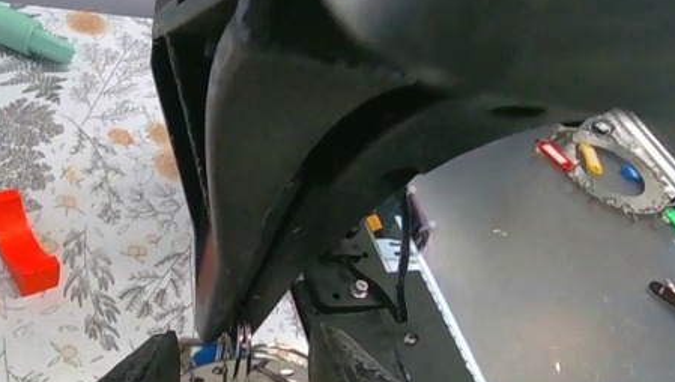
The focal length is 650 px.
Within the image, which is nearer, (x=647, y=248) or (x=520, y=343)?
(x=520, y=343)

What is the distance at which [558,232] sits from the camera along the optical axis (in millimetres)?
679

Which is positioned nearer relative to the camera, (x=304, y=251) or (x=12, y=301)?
(x=304, y=251)

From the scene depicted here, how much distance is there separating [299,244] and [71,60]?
1.766 feet

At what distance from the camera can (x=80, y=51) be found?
2.008 ft

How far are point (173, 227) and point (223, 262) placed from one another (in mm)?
375

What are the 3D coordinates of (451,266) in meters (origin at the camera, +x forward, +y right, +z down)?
(0.580, 0.098, 0.068)

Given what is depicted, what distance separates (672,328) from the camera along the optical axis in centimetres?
63.3

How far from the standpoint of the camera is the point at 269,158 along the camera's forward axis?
10.8 centimetres

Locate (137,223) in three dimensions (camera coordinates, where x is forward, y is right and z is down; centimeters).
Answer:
(48.4, -15.5, 2.5)

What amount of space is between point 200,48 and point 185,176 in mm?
39

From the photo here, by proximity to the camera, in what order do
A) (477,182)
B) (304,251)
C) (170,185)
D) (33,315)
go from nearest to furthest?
(304,251)
(33,315)
(170,185)
(477,182)

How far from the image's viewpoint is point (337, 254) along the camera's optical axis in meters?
0.526

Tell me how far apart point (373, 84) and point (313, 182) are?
3.7cm

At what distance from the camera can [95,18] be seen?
66.3cm

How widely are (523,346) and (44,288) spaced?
0.376 m

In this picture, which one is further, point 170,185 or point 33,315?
point 170,185

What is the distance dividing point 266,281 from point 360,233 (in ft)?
1.354

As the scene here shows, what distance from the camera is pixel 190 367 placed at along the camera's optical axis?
161 millimetres

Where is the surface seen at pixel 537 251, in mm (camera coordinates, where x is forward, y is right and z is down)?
(641, 187, 60)

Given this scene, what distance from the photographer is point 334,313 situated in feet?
1.603

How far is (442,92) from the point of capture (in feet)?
0.302

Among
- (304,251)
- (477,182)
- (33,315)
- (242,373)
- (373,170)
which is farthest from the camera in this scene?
(477,182)
